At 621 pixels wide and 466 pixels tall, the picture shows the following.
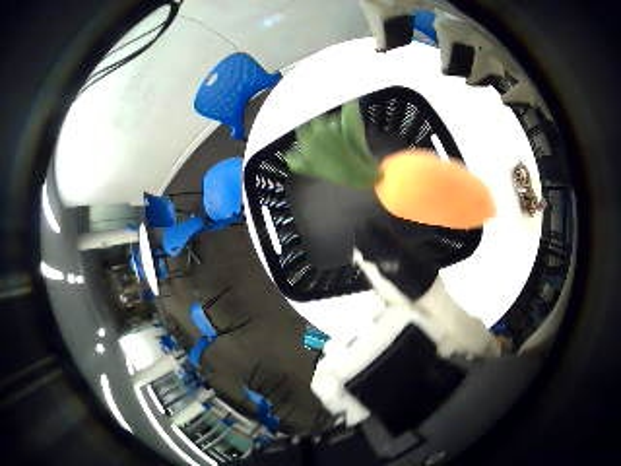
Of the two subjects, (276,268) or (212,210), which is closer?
(276,268)

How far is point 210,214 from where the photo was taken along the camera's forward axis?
0.962m

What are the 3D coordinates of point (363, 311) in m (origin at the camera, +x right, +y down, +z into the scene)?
(0.141, 0.208, 0.327)

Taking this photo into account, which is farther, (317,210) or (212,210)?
(212,210)

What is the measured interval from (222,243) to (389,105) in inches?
77.41

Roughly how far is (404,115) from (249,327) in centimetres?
228.5

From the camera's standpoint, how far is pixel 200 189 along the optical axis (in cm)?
179.6

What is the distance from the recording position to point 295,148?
0.917ft

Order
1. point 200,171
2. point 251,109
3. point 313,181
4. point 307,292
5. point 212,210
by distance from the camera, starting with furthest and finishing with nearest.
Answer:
point 200,171 > point 251,109 > point 212,210 > point 313,181 > point 307,292

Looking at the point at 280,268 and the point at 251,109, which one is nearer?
the point at 280,268

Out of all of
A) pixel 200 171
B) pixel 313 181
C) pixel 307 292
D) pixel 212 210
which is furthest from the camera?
pixel 200 171

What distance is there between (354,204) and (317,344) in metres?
0.504

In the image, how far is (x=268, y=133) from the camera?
39.2 centimetres

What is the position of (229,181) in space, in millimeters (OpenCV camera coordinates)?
(-541, -332, 917)

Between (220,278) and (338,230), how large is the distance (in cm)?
200.5

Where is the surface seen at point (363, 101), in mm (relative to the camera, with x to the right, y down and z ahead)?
(91, -208, 181)

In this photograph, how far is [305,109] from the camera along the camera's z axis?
0.343 meters

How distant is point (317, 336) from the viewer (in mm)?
457

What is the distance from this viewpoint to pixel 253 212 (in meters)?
0.265

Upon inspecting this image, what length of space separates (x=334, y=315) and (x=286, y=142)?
422 millimetres

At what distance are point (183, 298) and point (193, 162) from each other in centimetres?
280.5

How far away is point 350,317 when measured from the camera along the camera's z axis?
340 mm

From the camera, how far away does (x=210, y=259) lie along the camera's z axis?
1801mm
